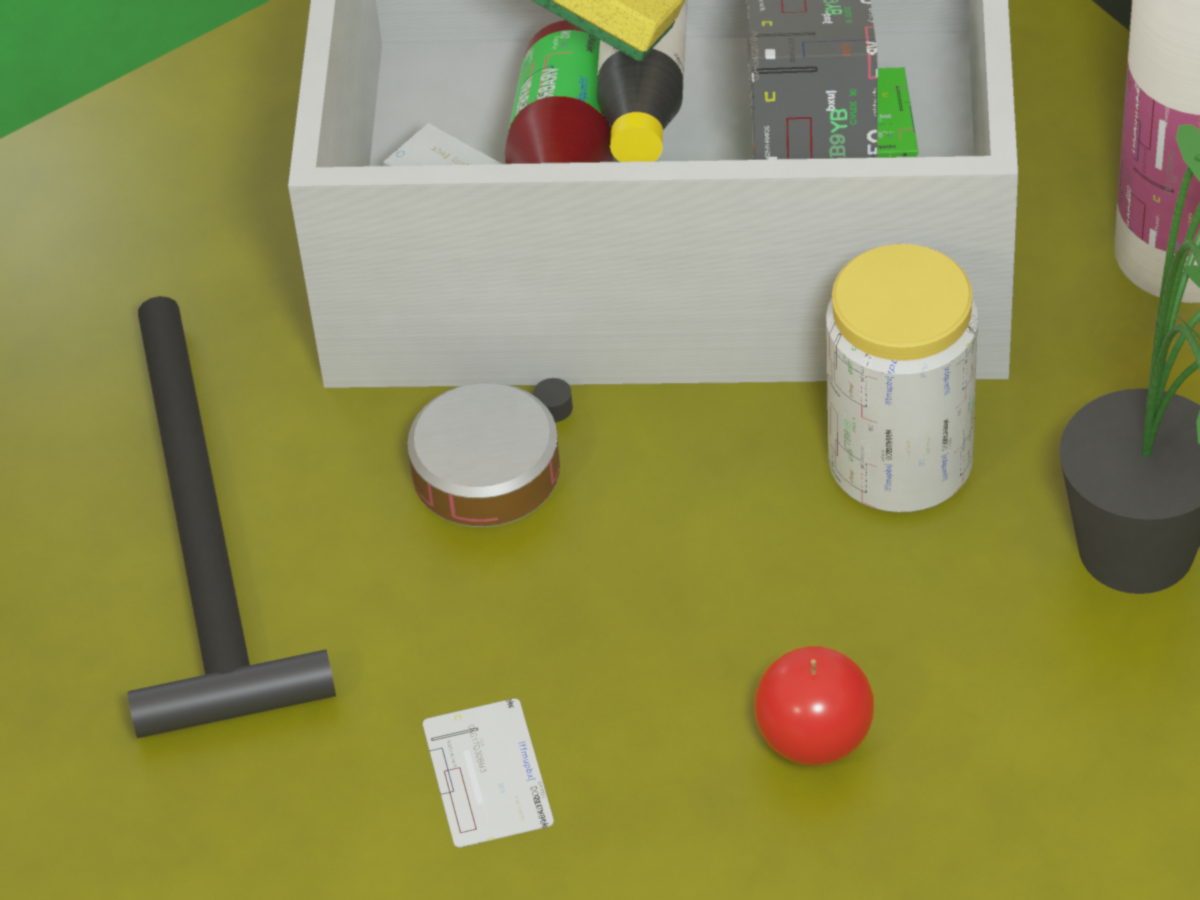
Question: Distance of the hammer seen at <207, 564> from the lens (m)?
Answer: 2.00

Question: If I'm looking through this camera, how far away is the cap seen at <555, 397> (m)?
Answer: 2.08

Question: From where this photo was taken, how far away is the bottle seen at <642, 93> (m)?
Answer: 2.09

